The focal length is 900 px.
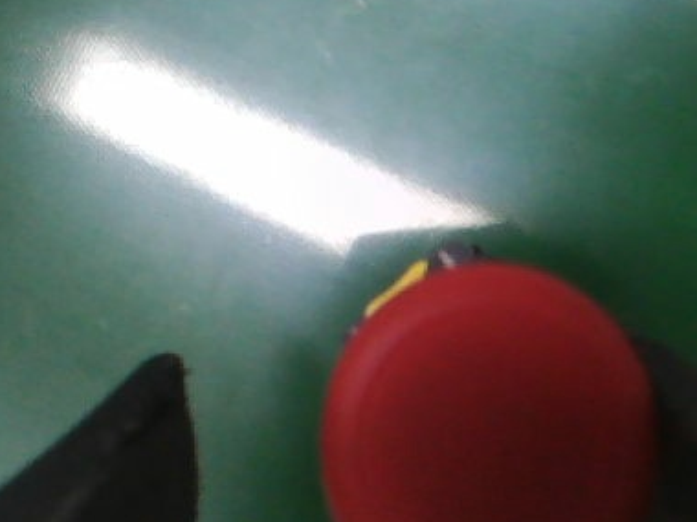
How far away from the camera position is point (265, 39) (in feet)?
0.604

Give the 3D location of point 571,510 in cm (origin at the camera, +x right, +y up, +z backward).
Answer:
(2.4, -2.6, -9.8)

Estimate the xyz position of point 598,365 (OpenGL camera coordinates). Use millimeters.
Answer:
(28, -11, -100)

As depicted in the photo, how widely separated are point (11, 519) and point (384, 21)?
0.128m

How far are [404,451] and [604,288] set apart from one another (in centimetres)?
8.9

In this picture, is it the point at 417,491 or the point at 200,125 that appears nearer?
the point at 417,491

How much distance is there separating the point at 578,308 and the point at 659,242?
8.2 centimetres

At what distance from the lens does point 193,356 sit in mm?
184

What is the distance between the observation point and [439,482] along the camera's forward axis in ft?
0.327

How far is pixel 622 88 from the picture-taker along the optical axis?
0.176m

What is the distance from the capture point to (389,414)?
101 millimetres

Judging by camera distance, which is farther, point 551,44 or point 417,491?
point 551,44

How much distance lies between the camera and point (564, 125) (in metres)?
0.177

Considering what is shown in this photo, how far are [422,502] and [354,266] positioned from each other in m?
0.086

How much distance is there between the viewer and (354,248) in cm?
18.2

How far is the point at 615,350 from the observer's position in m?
0.101

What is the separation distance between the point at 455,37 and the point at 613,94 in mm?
34

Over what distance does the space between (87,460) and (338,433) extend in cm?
2.8

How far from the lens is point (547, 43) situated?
0.177 meters

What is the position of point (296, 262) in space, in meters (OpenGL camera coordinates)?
(-0.010, 0.000, -0.183)
